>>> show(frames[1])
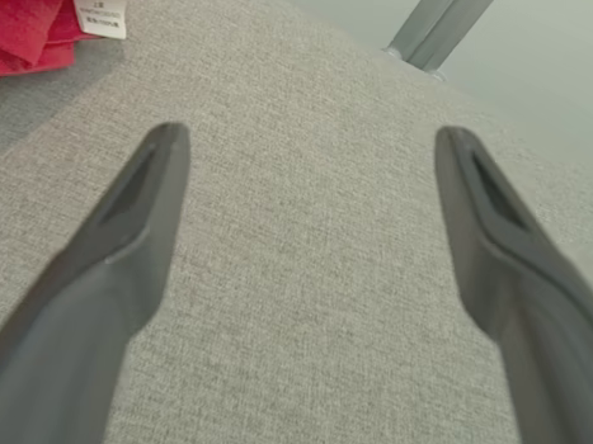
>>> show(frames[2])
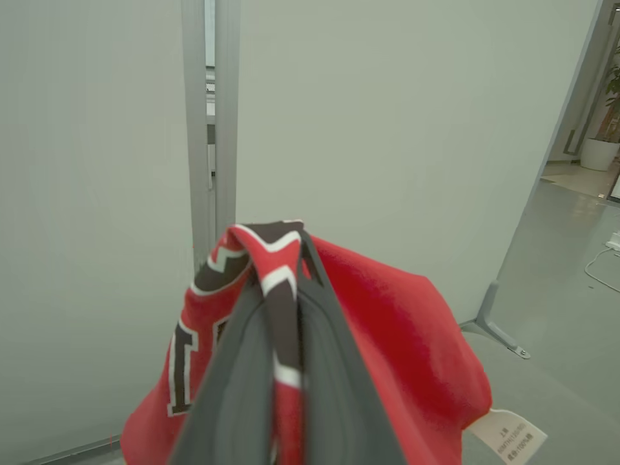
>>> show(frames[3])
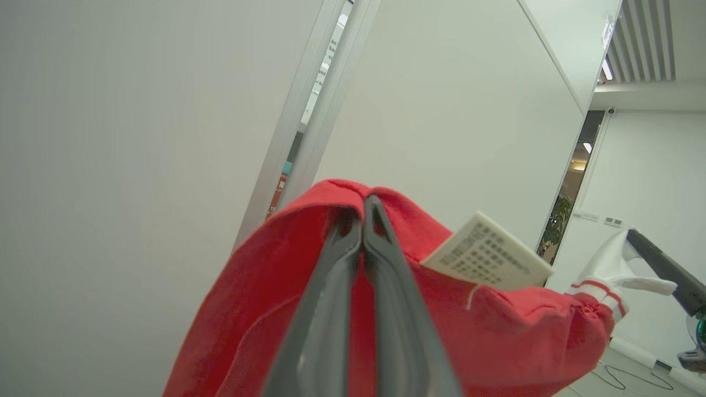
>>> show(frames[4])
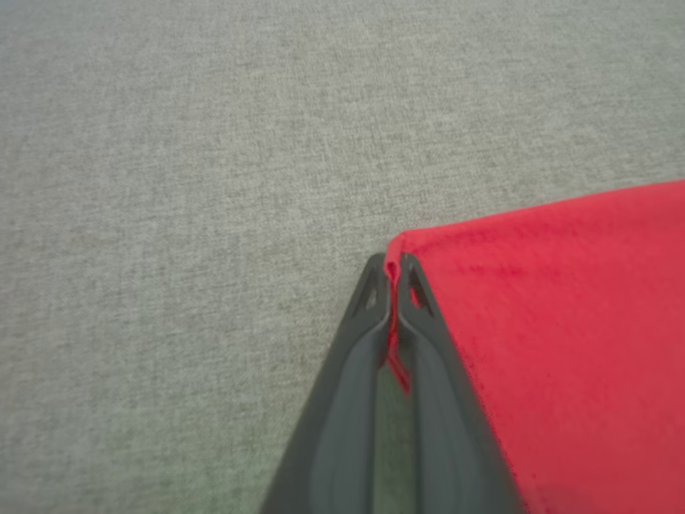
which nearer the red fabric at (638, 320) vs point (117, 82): red fabric at (638, 320)
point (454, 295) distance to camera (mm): 98
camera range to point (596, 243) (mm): 100
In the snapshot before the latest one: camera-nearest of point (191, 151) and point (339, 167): point (191, 151)
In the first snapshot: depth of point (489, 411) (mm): 271
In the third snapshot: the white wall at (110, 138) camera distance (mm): 309
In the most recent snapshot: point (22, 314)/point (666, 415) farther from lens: point (22, 314)
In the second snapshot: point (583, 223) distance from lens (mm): 2852
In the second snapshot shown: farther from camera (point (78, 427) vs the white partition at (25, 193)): point (78, 427)
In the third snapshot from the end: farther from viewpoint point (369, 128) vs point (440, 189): point (440, 189)
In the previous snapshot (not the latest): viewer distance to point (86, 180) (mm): 307
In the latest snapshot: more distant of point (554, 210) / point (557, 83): point (557, 83)
